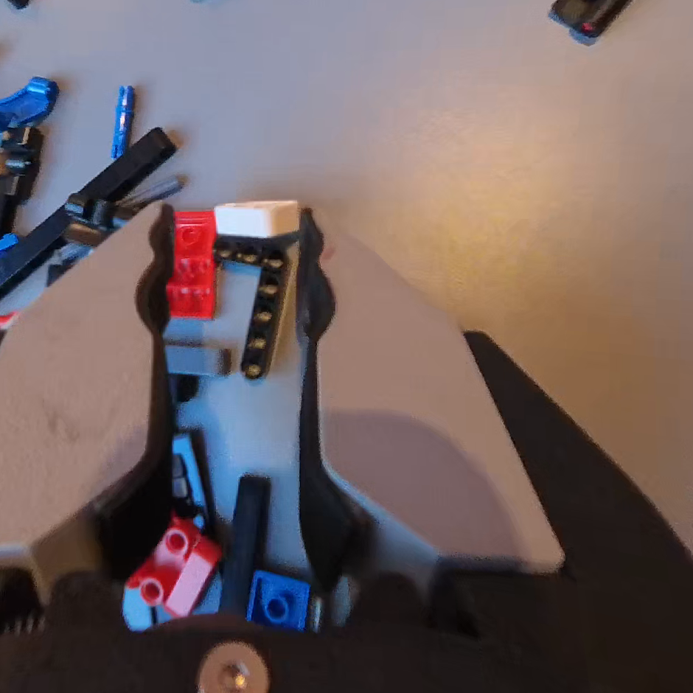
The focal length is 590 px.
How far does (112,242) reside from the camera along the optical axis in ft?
0.351

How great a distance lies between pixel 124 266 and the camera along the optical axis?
0.333ft

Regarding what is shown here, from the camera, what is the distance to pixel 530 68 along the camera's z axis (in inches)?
6.78

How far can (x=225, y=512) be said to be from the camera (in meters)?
0.178

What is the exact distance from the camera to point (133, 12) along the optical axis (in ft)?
0.583

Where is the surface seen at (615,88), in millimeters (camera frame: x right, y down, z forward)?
(71, -73, 171)

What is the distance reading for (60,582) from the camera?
0.060m

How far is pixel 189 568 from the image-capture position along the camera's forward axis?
6.53 inches

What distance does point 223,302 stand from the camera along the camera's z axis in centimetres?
17.8

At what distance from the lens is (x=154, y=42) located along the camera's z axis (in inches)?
6.99

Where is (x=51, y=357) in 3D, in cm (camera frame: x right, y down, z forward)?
(-4.5, 0.1, 8.3)
